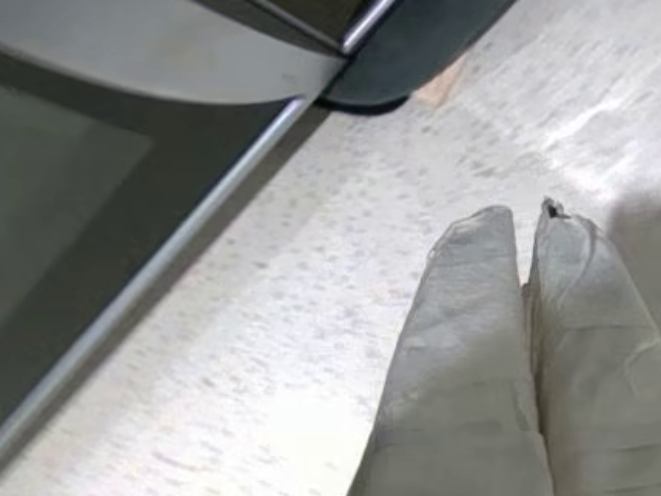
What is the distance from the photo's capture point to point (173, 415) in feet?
1.341

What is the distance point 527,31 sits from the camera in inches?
13.62

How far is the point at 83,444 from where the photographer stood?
433mm

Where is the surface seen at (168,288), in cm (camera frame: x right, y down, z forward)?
(-6.6, 1.7, 41.7)

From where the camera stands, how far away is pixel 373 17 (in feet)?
1.144

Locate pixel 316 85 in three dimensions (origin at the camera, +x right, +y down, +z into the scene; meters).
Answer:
(-0.004, -0.055, 0.340)

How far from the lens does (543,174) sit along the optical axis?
336 millimetres

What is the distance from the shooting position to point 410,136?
0.366 metres

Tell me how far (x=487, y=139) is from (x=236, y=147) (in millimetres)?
91

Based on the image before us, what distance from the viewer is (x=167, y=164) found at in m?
0.357

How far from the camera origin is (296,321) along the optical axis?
1.252 ft

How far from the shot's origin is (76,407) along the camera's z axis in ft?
1.435

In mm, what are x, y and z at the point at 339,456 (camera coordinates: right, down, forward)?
(4, 77, 365)
